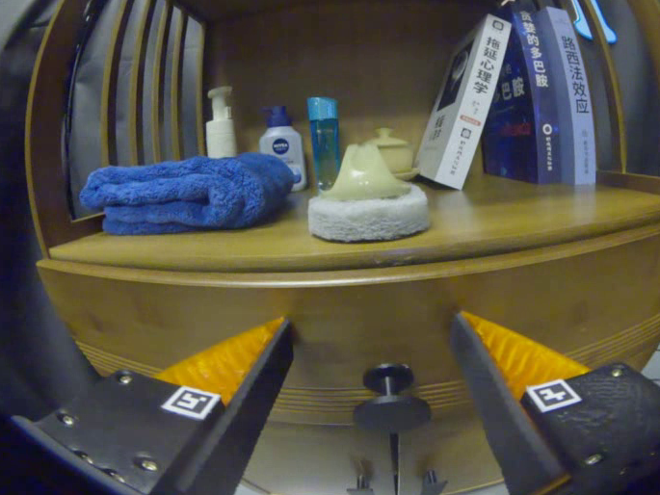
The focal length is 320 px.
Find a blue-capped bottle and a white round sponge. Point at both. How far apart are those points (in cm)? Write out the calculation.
Blue-capped bottle: at (324, 112), depth ≈ 39.1 cm
White round sponge: at (384, 218), depth ≈ 16.7 cm
Offset across the image ≈ 16.0 cm
Depth offset = 39.1 - 16.7 = 22.4 cm
Total distance = √(offset across the image² + depth offset²) = √(16.0² + 22.4²) = 27.5 cm
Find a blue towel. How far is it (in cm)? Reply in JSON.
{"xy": [196, 194], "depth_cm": 19.7}
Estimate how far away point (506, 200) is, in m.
0.249
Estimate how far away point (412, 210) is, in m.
0.172
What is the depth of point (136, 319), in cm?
14.2
